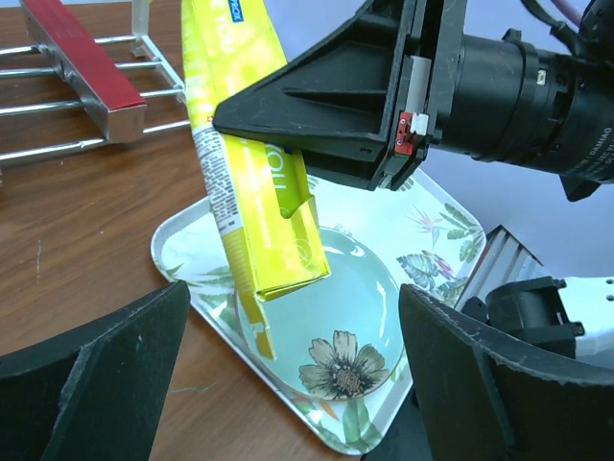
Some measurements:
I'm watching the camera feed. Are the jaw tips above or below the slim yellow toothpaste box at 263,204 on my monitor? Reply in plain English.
In the picture, the jaw tips are below the slim yellow toothpaste box at 263,204.
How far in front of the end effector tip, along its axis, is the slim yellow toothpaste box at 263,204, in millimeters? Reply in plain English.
The remaining forward travel before the fingers are even with the slim yellow toothpaste box at 263,204 is 44 millimeters.
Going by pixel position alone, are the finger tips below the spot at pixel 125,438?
No.
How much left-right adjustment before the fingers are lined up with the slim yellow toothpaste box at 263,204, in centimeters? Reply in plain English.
I need to move sideways to line up with the slim yellow toothpaste box at 263,204, and the move is 1.4 centimeters to the left.
